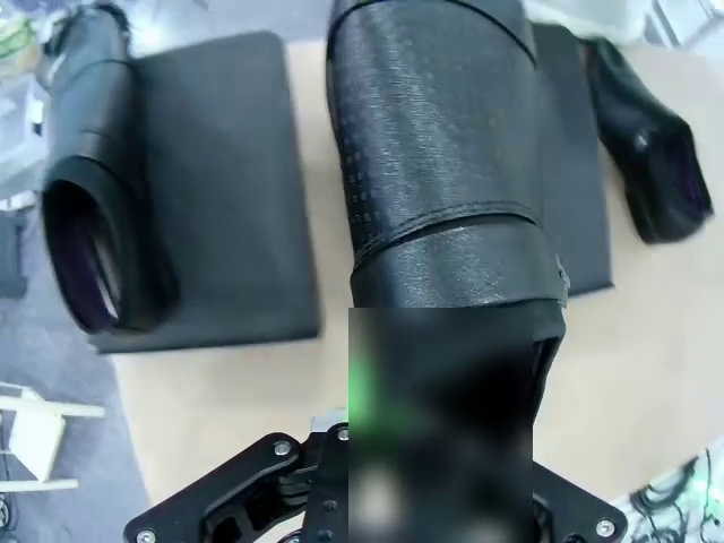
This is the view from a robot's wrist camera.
**Question:** Less than 14 cm from the camera: is that where point (670,156) is?
**Answer:** No.

**Question:** Less than 52 cm from the camera: is that where point (234,118) is?
**Answer:** Yes.

**Question:** Less than 90 cm from the camera: is that where point (285,394) is?
**Answer:** Yes.

**Question:** Less than 20 cm from the camera: is that where point (583,153) is?
**Answer:** No.

**Question:** Less than 25 cm from the camera: is that where point (611,441) is?
**Answer:** No.

**Question:** Less than 30 cm from the camera: is that where point (665,77) is?
**Answer:** No.

**Question:** From this vantage point, how far off is point (24,310), in centimetres?
**Answer:** 121.5 cm.

